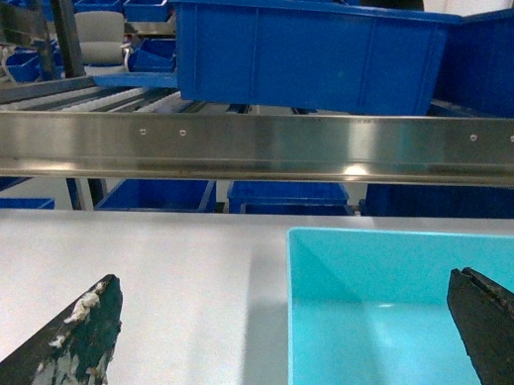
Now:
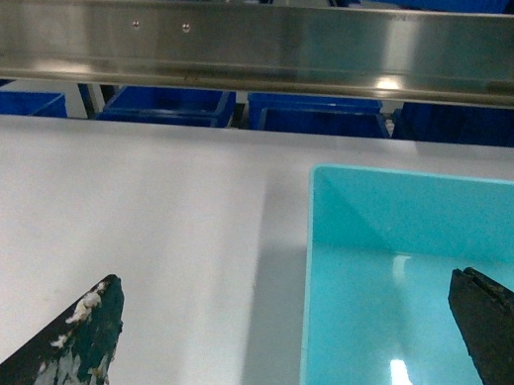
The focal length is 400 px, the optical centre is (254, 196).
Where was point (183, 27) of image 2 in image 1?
[180, 132]
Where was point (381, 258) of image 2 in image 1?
[354, 306]
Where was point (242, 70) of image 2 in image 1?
[227, 163]
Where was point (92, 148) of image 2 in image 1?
[98, 233]
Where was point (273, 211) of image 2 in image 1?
[259, 275]
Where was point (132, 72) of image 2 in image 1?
[136, 168]
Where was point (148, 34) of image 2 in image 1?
[151, 137]
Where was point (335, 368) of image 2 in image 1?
out of view
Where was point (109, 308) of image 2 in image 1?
on the gripper
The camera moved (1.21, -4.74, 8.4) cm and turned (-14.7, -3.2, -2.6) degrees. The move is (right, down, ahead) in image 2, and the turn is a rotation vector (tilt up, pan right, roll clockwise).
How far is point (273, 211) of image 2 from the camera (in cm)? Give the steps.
Same point in image 1: (259, 275)
Lens distortion: small
Corrected for the turn = (259, 275) rotated by (14.7, 3.2, 2.6) degrees = (280, 172)
Shift in y = 172 - 211 = -39 px
Pixels from centre = 172 - 196 = -24 px
Depth = (focal length * move down - pixels from centre * move ahead) / shift = (400 * (-4.74) - (-24) * 8.4) / (-39) = (-1896 - (-201.6)) / (-39) = -1694.4 / (-39) = 43.4 cm
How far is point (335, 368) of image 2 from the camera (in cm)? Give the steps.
Same point in image 1: out of view, so can't triangulate
Depth by eye ~ 31.8 cm
